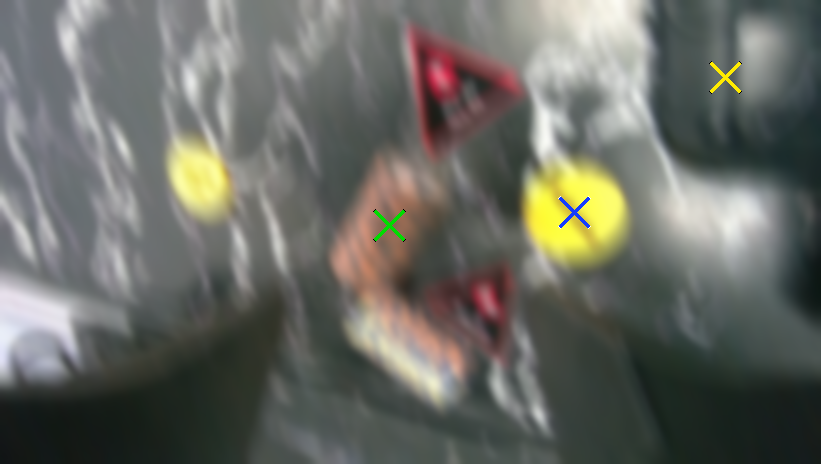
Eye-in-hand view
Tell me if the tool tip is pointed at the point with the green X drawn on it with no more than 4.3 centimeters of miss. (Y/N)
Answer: Y
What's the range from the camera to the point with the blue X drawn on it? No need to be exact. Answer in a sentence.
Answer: That's 21 centimeters.
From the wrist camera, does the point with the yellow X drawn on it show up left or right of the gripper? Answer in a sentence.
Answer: It's right for the point with the yellow X drawn on it.
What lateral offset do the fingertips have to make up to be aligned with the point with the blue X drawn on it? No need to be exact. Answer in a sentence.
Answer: It's 8 centimeters to the right.
